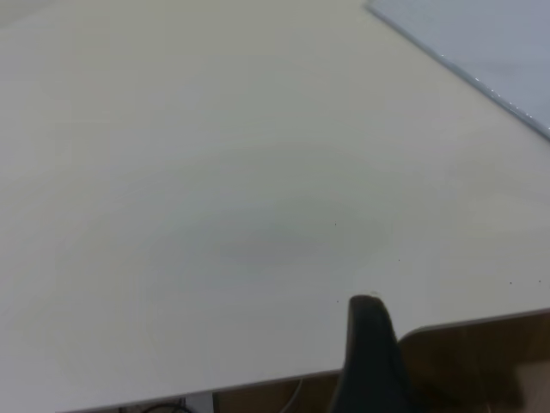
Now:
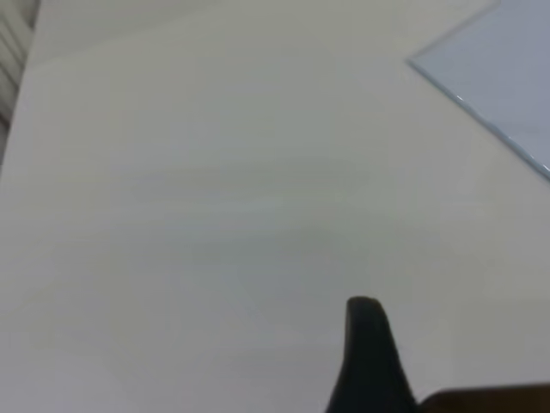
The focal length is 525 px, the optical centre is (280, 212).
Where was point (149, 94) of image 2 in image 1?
[99, 58]
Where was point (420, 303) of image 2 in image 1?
[393, 248]
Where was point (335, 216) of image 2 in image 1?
[302, 168]
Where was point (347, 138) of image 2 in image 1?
[309, 90]
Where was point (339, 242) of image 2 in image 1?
[307, 194]
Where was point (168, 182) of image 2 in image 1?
[126, 147]
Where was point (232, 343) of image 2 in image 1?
[203, 304]
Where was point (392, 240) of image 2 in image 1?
[361, 188]
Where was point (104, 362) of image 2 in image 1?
[70, 334]
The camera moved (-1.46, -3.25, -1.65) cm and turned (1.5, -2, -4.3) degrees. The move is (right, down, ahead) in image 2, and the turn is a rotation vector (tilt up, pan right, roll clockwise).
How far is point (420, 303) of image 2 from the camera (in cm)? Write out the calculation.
Match in image 1: (393, 248)
Lens distortion: small
Without the rotation = (393, 248) rotated by (-1.5, 2, 4.3) degrees = (409, 271)
Shift in y = 271 - 303 = -32 px
Pixels from centre = 271 - 212 = 59 px
Depth = (focal length * move down - pixels from centre * move ahead) / shift = (525 * (-3.25) - 59 * (-1.65)) / (-32) = (-1706.25 - (-97.35)) / (-32) = -1608.9 / (-32) = 50.3 cm
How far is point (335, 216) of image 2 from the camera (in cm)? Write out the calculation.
Match in image 1: (302, 168)
Lens distortion: small
Without the rotation = (302, 168) rotated by (-1.5, 2, 4.3) degrees = (323, 184)
Shift in y = 184 - 216 = -32 px
Pixels from centre = 184 - 212 = -28 px
Depth = (focal length * move down - pixels from centre * move ahead) / shift = (525 * (-3.25) - (-28) * (-1.65)) / (-32) = (-1706.25 - 46.2) / (-32) = -1752.45 / (-32) = 54.8 cm
